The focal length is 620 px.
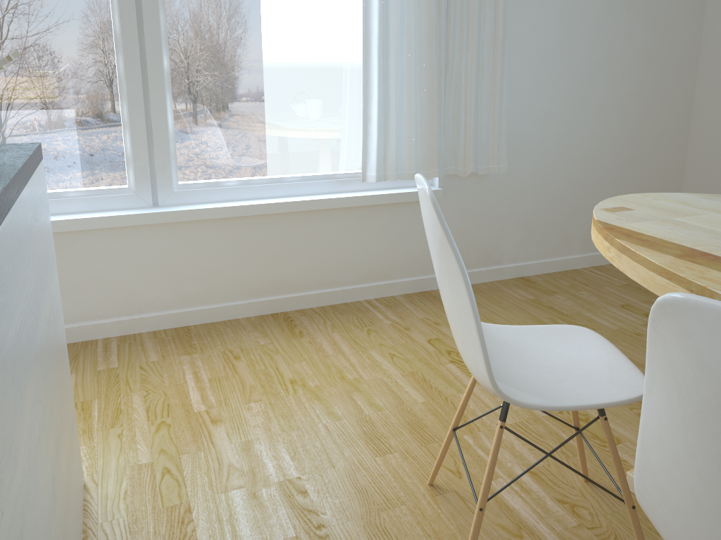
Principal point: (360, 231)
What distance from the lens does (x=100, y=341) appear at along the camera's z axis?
8.73 feet

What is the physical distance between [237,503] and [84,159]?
161cm

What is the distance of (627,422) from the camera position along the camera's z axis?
6.69ft

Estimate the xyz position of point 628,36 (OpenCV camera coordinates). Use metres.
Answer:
(1.46, -1.06, 3.39)

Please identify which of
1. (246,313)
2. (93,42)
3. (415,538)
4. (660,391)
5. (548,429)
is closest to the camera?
(660,391)

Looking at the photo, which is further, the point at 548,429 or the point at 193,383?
the point at 193,383

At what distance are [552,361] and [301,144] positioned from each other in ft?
5.84

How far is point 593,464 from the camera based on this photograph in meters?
1.82

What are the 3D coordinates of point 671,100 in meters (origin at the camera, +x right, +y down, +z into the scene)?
(1.80, -0.76, 3.61)

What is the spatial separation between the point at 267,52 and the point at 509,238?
5.28ft

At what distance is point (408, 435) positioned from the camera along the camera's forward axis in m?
1.97

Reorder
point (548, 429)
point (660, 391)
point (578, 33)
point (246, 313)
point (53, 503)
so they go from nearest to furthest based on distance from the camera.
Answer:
point (660, 391)
point (53, 503)
point (548, 429)
point (246, 313)
point (578, 33)

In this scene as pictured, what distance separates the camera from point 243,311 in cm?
290

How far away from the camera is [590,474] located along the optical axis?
178 cm

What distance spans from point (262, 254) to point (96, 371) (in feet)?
2.83

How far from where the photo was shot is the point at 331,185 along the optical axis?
3.00m

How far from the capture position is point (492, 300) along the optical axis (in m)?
3.13

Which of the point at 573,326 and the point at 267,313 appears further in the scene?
the point at 267,313

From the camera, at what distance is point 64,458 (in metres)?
1.33

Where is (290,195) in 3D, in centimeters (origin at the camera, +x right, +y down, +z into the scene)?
(-33, -16, 293)

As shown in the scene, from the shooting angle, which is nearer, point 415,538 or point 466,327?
point 466,327

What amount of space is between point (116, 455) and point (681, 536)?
160 centimetres

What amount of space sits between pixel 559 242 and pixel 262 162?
5.77 ft
